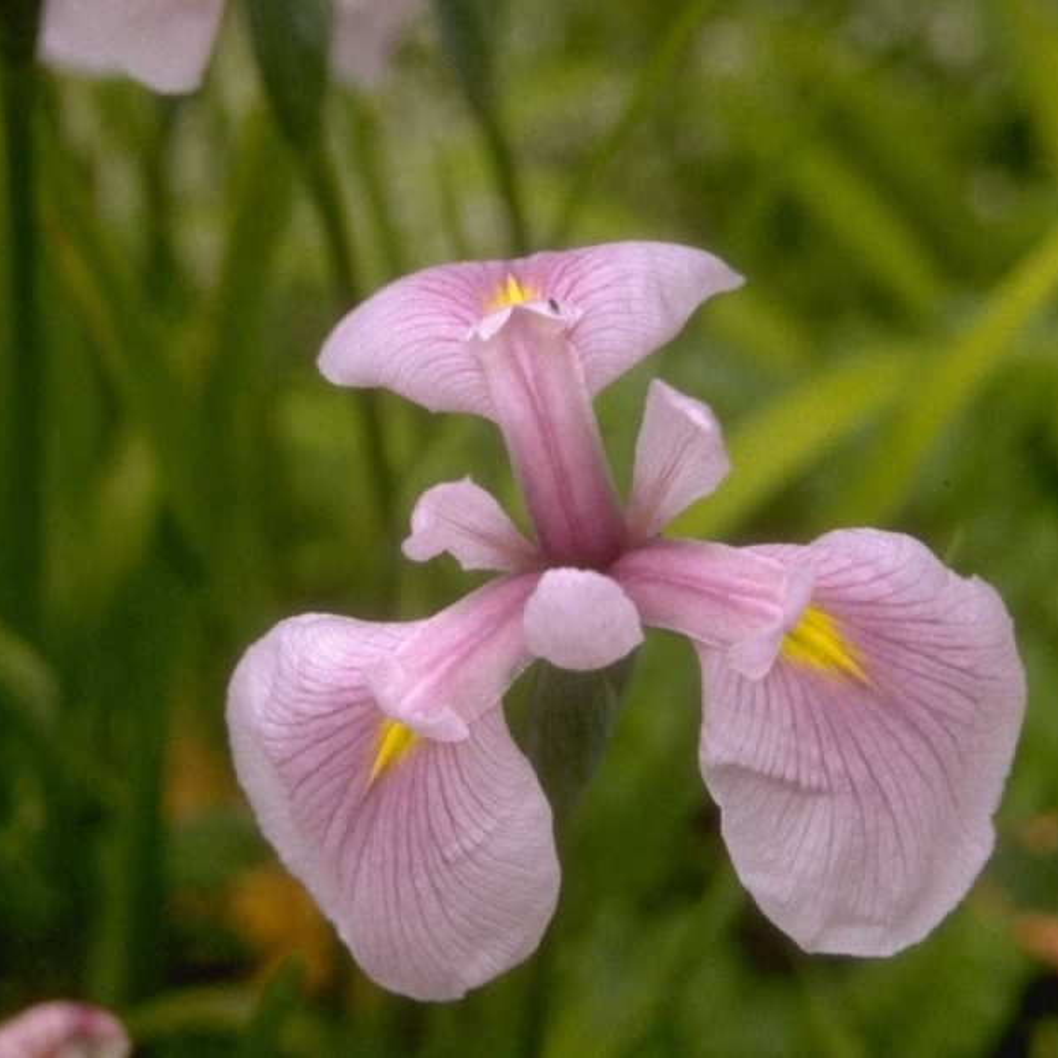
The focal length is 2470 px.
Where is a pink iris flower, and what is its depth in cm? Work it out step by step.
Position in the image: (767, 625)
Opposite edges: (296, 618), (999, 796)
Apparent size = √((999 - 296)² + (796 - 618)²) = 725 px
Real size ≈ 10.9 cm
Distance from the camera = focal length · real size / apparent size = 2470 · 10.9 / 725 = 37.1 cm
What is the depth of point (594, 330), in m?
0.393
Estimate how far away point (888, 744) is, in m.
0.372
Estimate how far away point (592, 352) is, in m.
0.393
